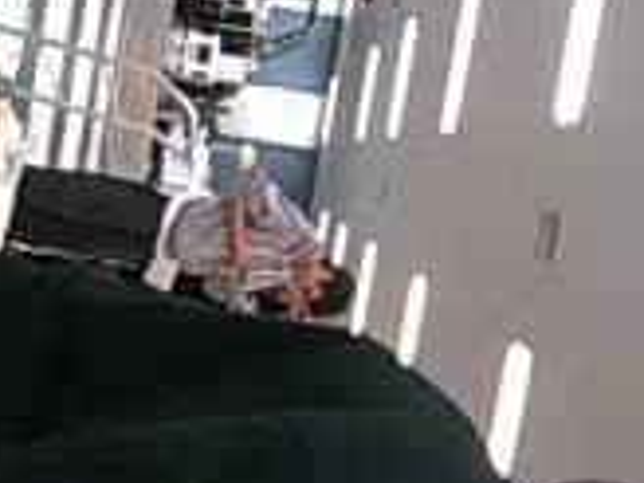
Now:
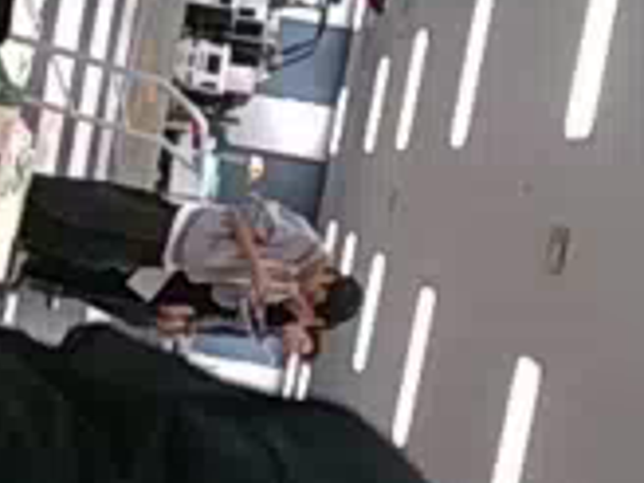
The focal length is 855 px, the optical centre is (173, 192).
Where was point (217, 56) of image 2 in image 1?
[208, 46]
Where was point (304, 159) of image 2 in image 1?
[295, 148]
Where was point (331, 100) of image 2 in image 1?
[322, 89]
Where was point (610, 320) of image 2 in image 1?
[600, 304]
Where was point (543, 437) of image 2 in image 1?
[535, 422]
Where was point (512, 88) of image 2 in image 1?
[502, 75]
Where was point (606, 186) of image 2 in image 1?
[596, 171]
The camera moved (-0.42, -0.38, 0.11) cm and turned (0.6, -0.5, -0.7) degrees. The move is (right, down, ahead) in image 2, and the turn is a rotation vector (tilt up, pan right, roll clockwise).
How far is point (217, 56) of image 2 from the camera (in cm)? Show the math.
Same point in image 1: (208, 46)
Lens distortion: small
Corrected for the turn = (208, 46) rotated by (-0.6, 0.5, 0.7) degrees = (217, 56)
Parallax in x = 217 - 217 = 0 px, too small to triangulate
Depth by eye ≈ 810.9 cm
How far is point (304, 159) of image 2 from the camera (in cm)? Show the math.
Same point in image 1: (295, 148)
Lens distortion: small
Corrected for the turn = (295, 148) rotated by (-0.6, 0.5, 0.7) degrees = (303, 158)
Parallax in x = 303 - 304 = -1 px, too small to triangulate
Depth by eye ≈ 844.9 cm
